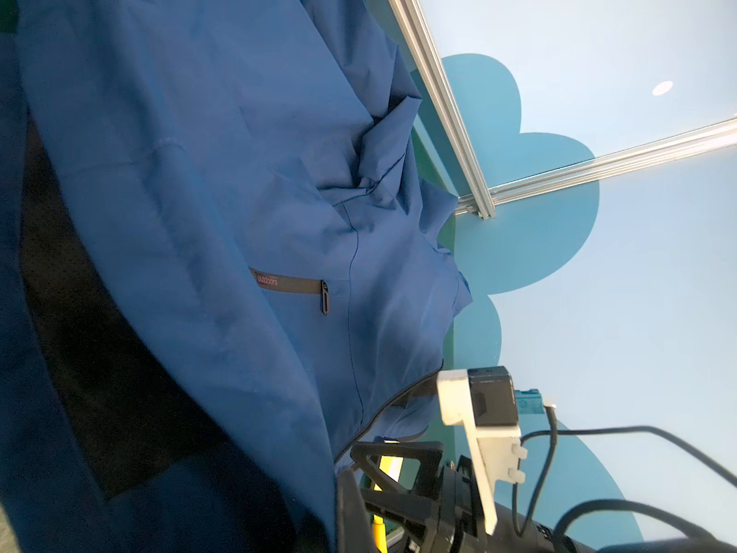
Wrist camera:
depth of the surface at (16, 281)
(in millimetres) I'd say 121 mm.
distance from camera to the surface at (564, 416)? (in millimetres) I'd say 682 mm.
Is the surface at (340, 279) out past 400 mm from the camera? no
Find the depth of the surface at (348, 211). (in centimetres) Approximately 31.3 cm.
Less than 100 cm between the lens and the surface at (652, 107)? yes
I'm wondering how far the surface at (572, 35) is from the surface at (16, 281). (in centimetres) ~73.4 cm
